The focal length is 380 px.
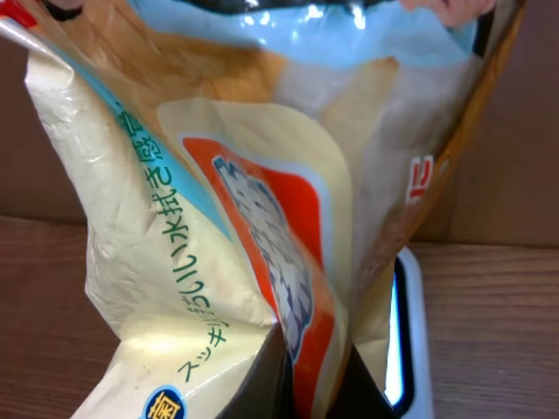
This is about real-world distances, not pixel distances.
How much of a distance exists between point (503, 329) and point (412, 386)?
0.353 feet

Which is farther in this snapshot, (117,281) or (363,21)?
(117,281)

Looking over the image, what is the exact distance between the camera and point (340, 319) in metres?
0.065

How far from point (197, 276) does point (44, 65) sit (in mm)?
67

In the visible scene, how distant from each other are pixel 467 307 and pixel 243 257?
21.9 cm

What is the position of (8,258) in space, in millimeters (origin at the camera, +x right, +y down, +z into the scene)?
(-274, 50, 404)

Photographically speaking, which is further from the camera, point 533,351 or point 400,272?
point 533,351

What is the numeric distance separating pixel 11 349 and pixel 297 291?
368 mm

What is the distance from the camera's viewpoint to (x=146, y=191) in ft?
0.354

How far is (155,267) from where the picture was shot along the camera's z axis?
110mm

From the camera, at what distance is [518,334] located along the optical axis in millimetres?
243

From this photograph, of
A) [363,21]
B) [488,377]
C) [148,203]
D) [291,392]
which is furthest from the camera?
[488,377]

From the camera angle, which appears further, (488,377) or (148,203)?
(488,377)

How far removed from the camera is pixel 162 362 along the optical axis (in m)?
0.117

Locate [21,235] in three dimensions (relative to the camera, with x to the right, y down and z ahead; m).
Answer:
(-0.272, 0.027, 0.421)

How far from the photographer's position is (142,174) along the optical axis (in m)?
0.107

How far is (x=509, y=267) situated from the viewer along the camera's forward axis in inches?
10.59

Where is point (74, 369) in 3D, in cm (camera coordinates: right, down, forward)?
(-16.2, 12.7, 31.1)

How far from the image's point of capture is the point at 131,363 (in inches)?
4.79

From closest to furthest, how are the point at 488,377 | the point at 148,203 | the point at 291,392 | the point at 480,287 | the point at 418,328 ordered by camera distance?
1. the point at 291,392
2. the point at 148,203
3. the point at 418,328
4. the point at 488,377
5. the point at 480,287

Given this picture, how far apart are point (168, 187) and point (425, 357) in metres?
0.159

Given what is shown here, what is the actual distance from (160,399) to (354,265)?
81 millimetres

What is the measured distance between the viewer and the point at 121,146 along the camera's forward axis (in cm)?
10.5
